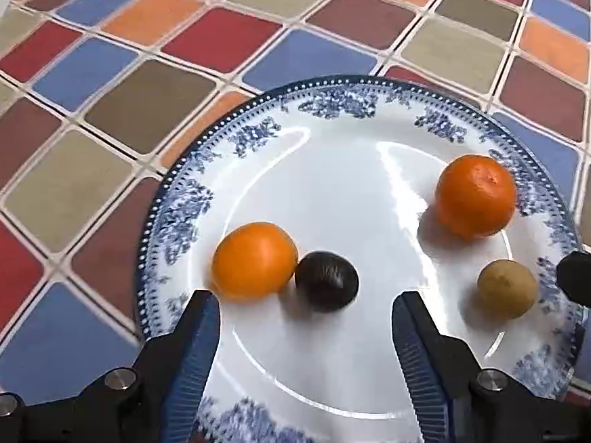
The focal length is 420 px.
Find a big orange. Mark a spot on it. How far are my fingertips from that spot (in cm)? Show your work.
Where the fingertips would meet: at (305, 304), depth ≈ 13.1 cm
Big orange: at (474, 195), depth ≈ 17.3 cm
Ahead = object depth - fingertip depth = 17.3 - 13.1 = 4.2 cm
Right of the fingertips ≈ 7.4 cm
Down from the fingertips ≈ -3.5 cm
Distance = sqrt(ahead^2 + right^2 + down^2) = sqrt(4.2^2 + 7.4^2 + (-3.5)^2) = 9.2 cm
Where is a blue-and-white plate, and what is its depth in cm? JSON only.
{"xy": [338, 161], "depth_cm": 21.5}
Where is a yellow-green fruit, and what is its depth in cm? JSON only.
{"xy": [507, 290], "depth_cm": 15.6}
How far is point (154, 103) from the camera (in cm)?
24.5
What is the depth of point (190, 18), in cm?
29.3
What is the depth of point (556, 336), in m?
0.158
